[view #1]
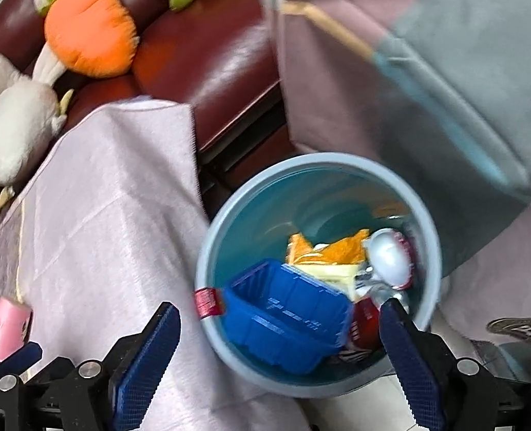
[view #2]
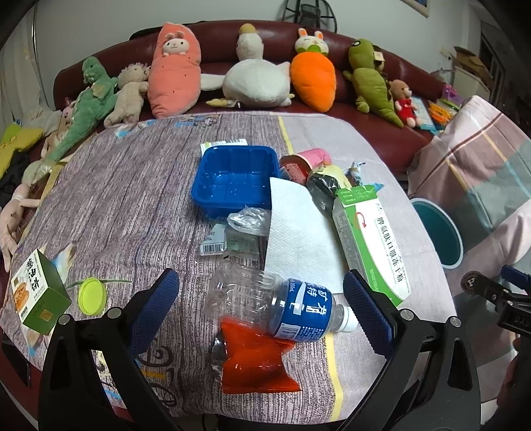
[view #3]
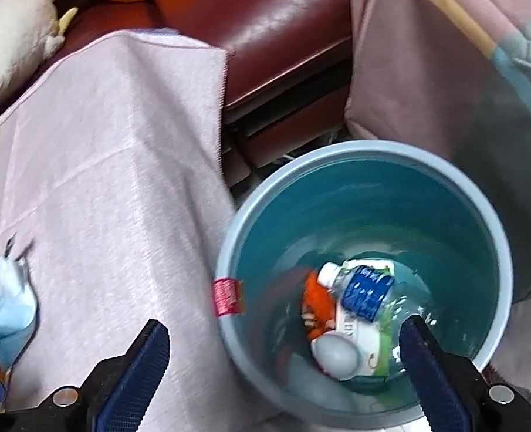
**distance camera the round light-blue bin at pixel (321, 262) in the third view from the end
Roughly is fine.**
16 inches

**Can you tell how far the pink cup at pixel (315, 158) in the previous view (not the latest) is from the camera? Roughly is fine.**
13 inches

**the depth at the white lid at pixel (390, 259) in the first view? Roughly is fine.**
13 inches

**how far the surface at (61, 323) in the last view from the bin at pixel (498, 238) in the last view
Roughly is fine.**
14 inches

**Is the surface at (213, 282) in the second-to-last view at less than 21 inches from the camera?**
yes

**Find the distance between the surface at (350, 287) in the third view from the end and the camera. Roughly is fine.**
14 inches

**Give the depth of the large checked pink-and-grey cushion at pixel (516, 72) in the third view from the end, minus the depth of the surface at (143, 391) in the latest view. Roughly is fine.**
1 inch

